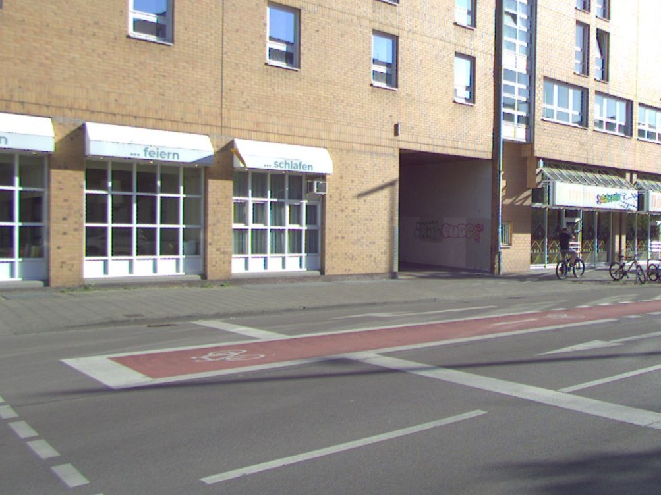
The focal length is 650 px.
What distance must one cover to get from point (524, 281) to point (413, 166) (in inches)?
356

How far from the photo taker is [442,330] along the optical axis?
1078 cm

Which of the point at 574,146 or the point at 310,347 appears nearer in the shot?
the point at 310,347

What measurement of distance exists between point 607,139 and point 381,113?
1359 cm

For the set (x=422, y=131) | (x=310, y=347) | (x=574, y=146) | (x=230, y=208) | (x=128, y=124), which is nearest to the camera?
(x=310, y=347)

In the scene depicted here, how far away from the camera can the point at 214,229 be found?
59.9 feet

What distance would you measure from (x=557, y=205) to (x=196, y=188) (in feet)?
56.5

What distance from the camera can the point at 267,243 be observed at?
1945 cm

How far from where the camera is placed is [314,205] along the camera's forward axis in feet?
67.5

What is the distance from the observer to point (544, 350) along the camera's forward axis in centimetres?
869

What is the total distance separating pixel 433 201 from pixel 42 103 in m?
16.4

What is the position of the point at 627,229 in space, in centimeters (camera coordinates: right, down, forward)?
(1496, -88, 3157)

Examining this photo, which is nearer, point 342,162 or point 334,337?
point 334,337

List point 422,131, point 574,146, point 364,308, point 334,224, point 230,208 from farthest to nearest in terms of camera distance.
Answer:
1. point 574,146
2. point 422,131
3. point 334,224
4. point 230,208
5. point 364,308

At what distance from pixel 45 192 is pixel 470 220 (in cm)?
1579

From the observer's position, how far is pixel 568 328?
36.0ft

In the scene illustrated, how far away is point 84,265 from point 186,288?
2495mm

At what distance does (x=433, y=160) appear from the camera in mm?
27707

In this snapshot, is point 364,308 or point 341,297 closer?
point 364,308

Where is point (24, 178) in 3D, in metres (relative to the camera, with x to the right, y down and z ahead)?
(-7.89, -1.72, 17.94)

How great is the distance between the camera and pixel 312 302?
48.6 ft

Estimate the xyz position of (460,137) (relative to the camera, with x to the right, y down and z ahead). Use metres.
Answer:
(4.83, -3.88, 23.66)

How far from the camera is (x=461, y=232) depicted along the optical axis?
2641 cm
